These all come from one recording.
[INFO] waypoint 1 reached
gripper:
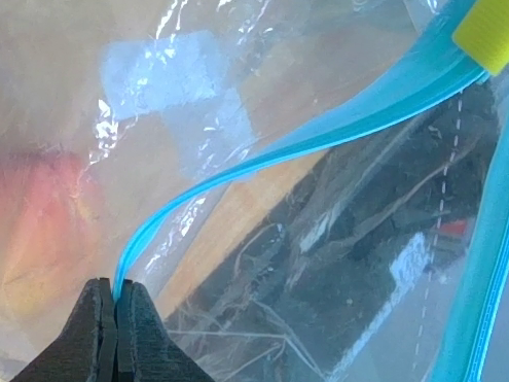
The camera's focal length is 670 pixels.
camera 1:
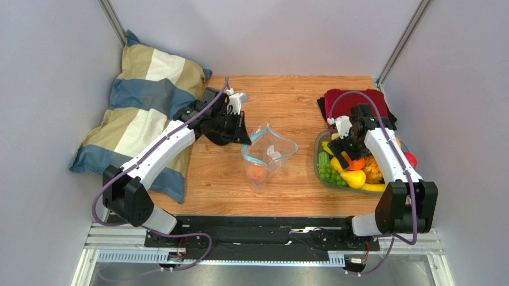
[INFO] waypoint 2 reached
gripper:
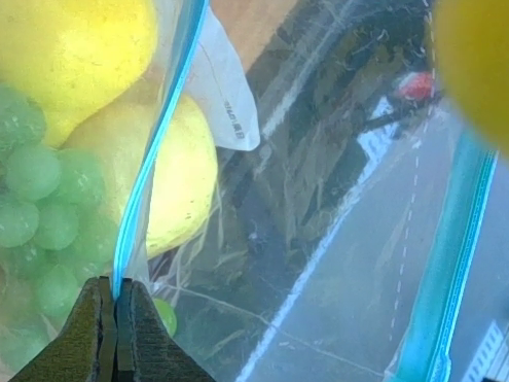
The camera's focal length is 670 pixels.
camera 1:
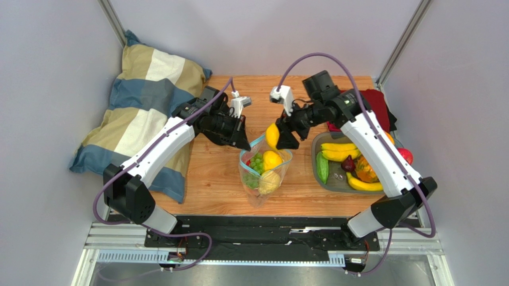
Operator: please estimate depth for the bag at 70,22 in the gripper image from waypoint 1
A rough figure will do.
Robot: 359 millimeters
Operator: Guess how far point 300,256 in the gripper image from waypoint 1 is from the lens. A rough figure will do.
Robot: 517 millimeters
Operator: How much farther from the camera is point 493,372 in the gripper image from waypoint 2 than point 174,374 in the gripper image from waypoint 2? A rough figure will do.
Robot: 771 millimeters
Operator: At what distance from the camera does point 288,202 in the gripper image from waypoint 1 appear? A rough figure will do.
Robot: 503 millimeters
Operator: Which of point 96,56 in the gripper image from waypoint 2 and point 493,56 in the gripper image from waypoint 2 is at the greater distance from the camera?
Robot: point 96,56 in the gripper image from waypoint 2
